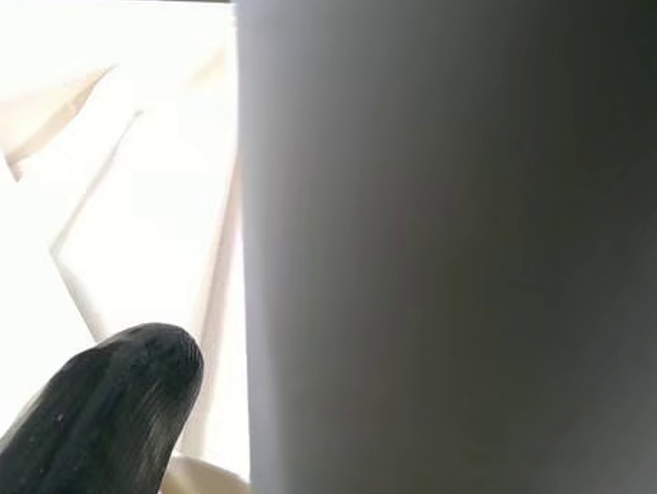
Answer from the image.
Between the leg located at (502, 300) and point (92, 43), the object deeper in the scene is point (92, 43).
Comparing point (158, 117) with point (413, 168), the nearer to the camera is point (413, 168).
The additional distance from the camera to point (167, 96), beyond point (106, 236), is 5.5 inches.
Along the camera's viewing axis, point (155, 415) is 2.9 inches out.
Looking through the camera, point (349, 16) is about 2.8 inches away.
